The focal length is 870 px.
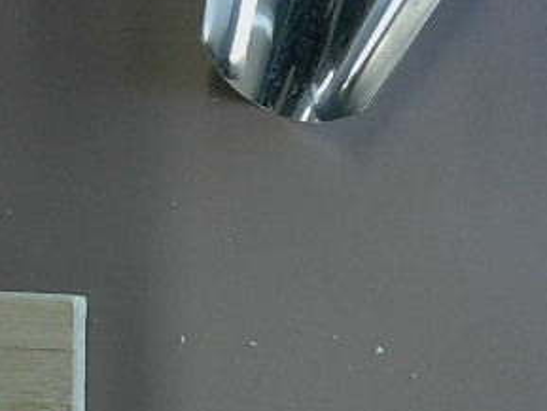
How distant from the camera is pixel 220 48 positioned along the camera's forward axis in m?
0.34

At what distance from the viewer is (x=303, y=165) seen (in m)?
0.35

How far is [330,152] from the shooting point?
354 mm

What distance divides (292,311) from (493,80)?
122 millimetres

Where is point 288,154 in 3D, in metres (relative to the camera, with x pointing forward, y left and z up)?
(0.355, -0.006, 0.020)

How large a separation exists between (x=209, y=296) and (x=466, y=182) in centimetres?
11.4

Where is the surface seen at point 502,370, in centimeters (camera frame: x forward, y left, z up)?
(35.3, -9.4, -6.7)

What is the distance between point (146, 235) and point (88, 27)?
86mm

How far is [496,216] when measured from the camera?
35.2 cm

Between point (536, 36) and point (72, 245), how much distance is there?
203mm

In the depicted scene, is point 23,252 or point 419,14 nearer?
point 419,14

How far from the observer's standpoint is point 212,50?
33.5 centimetres

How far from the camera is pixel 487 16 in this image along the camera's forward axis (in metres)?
0.35

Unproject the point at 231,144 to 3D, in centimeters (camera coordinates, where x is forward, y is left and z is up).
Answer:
(35.5, 1.7, 2.4)

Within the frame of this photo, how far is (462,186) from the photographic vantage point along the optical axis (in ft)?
1.16

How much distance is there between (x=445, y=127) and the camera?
35.3cm

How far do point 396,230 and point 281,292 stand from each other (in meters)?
0.05

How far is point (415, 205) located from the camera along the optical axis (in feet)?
1.16

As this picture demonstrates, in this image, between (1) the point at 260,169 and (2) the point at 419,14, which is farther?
(1) the point at 260,169

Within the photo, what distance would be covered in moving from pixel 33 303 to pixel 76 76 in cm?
9.2
